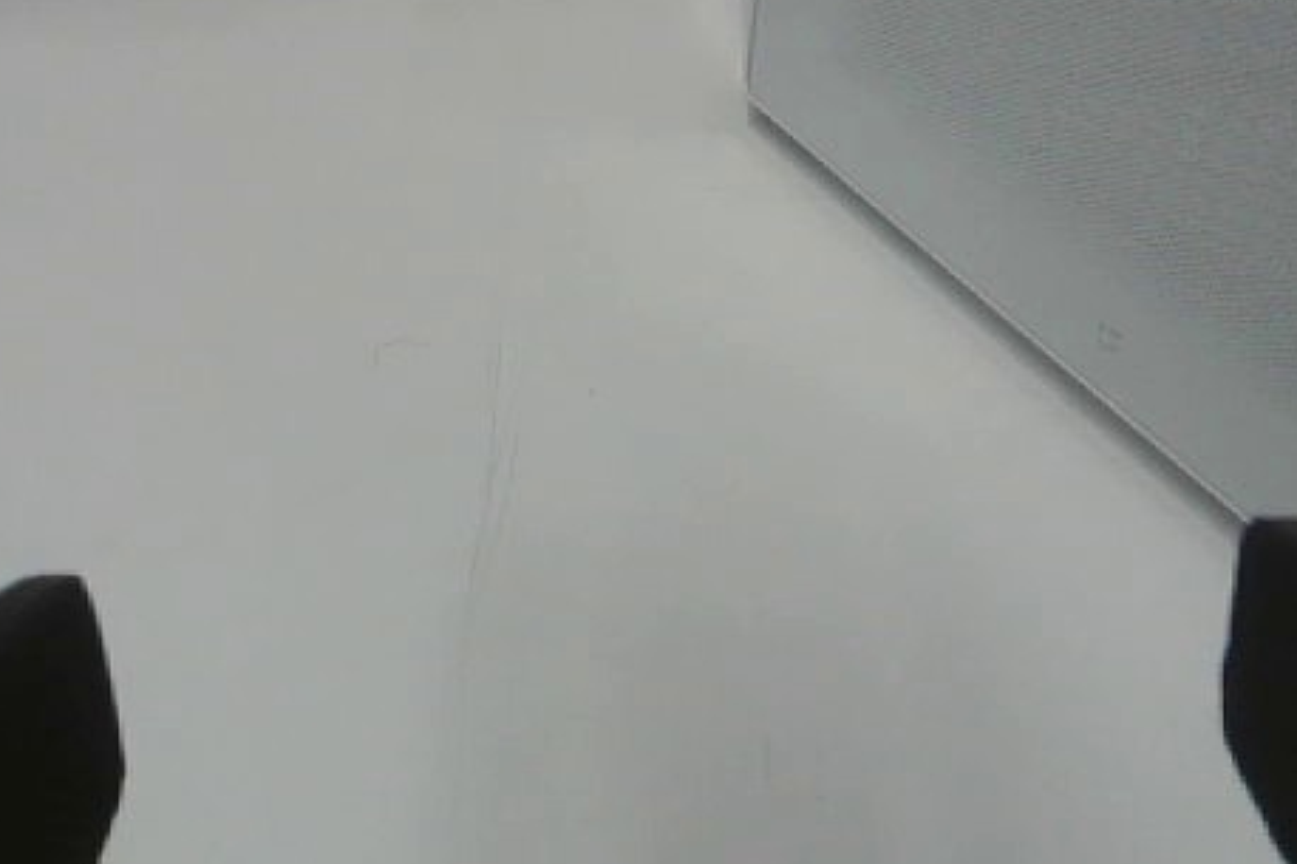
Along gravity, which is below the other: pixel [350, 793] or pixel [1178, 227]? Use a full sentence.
Of pixel [350, 793] and pixel [1178, 227], pixel [350, 793] is lower.
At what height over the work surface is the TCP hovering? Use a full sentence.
The tool tip's height over the work surface is 24.6 cm.
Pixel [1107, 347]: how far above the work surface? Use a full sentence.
Measured up from the work surface, pixel [1107, 347] is at 2.6 cm.
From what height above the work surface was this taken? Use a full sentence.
The lens's height over the work surface is 35.7 cm.
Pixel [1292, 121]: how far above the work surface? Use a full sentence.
Measured up from the work surface, pixel [1292, 121] is at 13.5 cm.
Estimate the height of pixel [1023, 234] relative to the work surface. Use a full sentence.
Measured up from the work surface, pixel [1023, 234] is at 4.4 cm.
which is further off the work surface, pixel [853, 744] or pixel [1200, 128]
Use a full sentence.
The one that's higher is pixel [1200, 128].
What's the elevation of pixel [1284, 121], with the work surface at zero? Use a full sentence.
Pixel [1284, 121] is 13.4 cm above the work surface.
